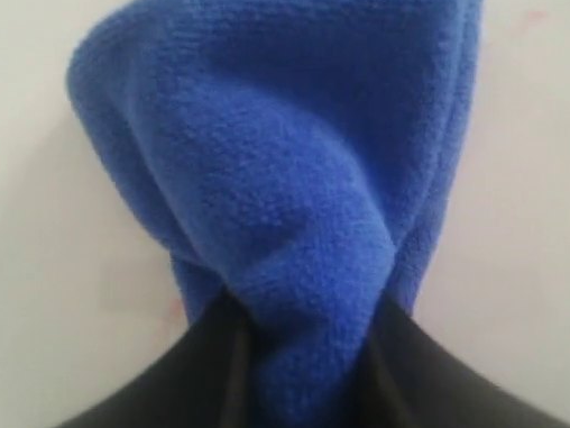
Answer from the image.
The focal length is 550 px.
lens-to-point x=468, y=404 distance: 7.0 cm.
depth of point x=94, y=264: 14.4 cm.
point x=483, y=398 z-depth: 7.2 cm.
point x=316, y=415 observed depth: 9.3 cm.
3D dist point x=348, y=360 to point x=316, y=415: 1.1 cm.
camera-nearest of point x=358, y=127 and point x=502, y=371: Point x=358, y=127.
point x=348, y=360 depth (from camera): 9.1 cm.
